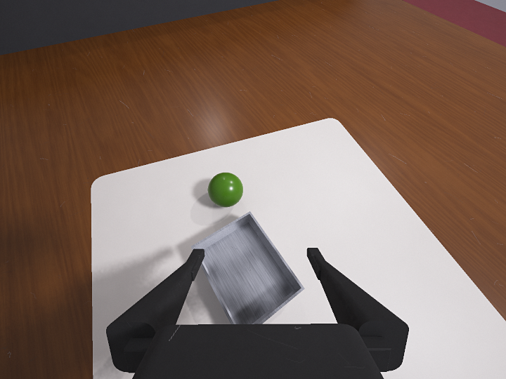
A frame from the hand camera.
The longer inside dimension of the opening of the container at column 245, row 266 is 8.3cm.
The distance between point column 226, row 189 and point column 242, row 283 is 9.4cm.
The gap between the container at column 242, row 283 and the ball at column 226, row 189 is 1.9cm.
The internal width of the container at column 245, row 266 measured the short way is 6.2cm.
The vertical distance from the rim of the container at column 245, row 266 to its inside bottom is 2.5cm.
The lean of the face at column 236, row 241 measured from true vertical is 90°.
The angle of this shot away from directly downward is 29°.
